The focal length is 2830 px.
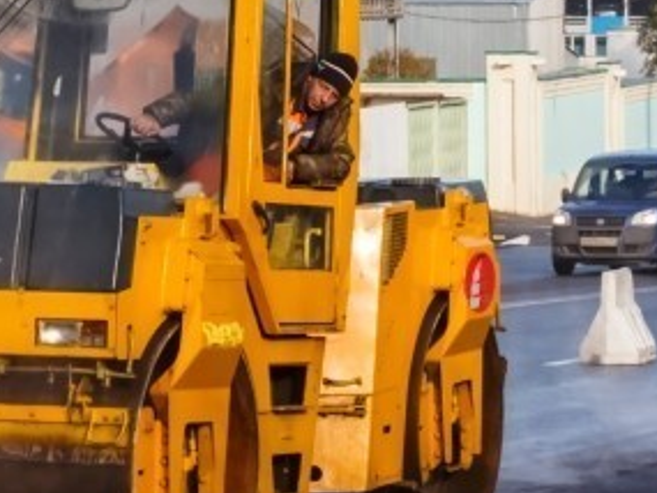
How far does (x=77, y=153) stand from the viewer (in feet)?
35.9

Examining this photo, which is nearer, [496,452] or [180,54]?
[180,54]

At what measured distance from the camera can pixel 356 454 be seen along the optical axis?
11585mm

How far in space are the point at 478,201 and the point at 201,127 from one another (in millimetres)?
2689

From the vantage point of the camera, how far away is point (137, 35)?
10971 mm

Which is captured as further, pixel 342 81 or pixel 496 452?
pixel 496 452

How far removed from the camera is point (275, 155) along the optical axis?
36.0 feet

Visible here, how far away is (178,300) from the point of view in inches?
395

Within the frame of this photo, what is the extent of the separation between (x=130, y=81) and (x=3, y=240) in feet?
3.80

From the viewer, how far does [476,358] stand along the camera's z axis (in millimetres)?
12789

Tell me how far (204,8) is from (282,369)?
144 centimetres

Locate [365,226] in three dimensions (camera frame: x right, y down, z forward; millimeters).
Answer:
(152, -80, 11634)

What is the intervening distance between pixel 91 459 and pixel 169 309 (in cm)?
61

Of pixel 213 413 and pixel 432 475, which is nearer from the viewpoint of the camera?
pixel 213 413

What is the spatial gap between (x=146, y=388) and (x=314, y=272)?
4.82ft

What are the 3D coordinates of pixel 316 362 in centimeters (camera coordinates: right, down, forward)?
(-5, 46, 1130)

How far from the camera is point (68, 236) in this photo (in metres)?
9.93

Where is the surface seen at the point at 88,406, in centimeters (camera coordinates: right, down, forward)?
(-83, 56, 987)

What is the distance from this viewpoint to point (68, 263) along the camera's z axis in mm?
9933

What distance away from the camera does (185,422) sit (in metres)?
10.2

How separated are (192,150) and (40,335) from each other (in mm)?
1174
